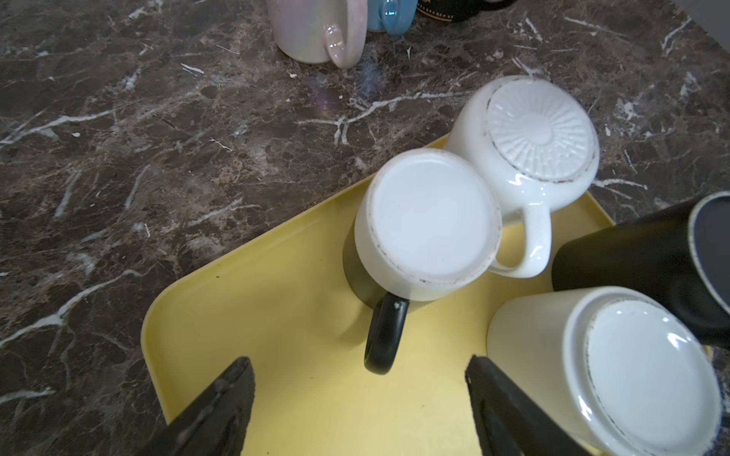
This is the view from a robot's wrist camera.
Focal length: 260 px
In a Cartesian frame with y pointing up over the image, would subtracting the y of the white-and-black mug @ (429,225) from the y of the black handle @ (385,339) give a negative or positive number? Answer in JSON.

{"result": "negative"}

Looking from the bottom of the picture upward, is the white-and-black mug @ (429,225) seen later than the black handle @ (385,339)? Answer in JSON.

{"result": "yes"}

